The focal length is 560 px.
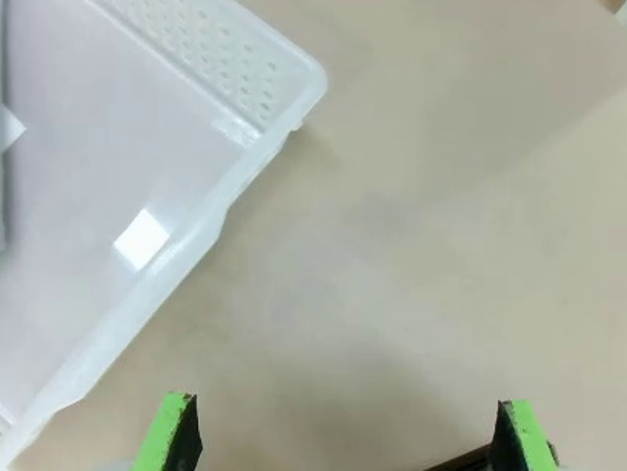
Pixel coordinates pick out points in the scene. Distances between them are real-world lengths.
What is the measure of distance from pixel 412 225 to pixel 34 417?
0.624ft

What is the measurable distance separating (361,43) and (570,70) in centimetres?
13.0

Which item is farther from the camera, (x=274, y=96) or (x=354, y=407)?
(x=354, y=407)

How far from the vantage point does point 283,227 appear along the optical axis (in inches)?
10.37

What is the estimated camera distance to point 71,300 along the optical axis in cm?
24.5

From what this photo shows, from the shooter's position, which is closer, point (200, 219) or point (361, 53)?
point (200, 219)

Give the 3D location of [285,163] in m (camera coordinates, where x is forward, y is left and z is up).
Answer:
(0.269, 0.014, 0.035)

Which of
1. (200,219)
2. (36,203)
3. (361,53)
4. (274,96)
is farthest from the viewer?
(361,53)

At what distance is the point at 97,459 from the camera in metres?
0.235

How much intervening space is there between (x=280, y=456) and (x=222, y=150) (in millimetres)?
149

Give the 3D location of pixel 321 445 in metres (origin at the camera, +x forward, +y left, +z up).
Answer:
(0.247, -0.004, -0.098)

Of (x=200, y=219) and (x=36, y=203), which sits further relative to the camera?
(x=36, y=203)

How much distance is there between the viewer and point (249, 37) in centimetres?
20.3

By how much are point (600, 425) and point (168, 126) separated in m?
0.278

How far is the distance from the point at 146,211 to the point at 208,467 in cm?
12.4

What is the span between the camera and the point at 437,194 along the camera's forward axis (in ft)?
0.901

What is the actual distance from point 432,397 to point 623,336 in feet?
0.390

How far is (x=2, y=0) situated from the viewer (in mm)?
257

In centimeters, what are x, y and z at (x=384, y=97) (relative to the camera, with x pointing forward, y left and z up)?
(28.1, -3.7, 7.2)

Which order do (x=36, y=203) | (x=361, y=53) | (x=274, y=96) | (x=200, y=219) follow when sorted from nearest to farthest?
(x=200, y=219), (x=274, y=96), (x=36, y=203), (x=361, y=53)

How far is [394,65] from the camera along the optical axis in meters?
0.285

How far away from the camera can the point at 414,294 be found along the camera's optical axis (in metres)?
0.264

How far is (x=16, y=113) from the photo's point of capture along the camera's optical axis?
258 millimetres
